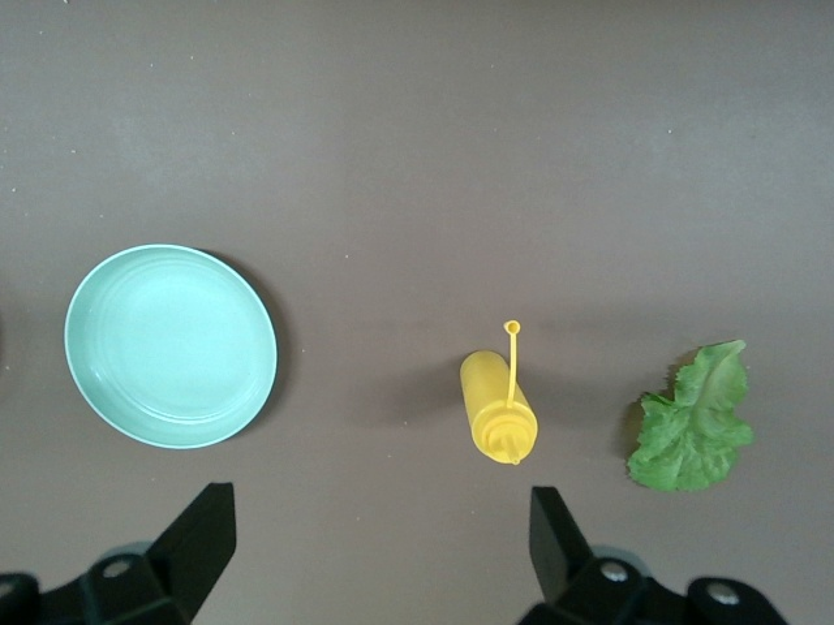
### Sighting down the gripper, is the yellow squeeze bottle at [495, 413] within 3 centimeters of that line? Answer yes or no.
no

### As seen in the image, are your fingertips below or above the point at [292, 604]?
above

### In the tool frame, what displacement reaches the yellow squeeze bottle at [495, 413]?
right by 6.6 centimeters, down by 3.3 centimeters, forward by 19.1 centimeters

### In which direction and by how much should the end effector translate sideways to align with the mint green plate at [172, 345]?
left by 22.8 centimeters

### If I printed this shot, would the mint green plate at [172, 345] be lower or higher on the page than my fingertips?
higher

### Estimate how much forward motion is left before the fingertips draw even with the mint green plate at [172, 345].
roughly 33.0 centimeters

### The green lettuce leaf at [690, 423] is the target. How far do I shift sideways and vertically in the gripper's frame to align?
right by 28.4 centimeters, down by 8.9 centimeters

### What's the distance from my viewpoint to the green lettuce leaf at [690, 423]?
roughly 50.2 centimeters

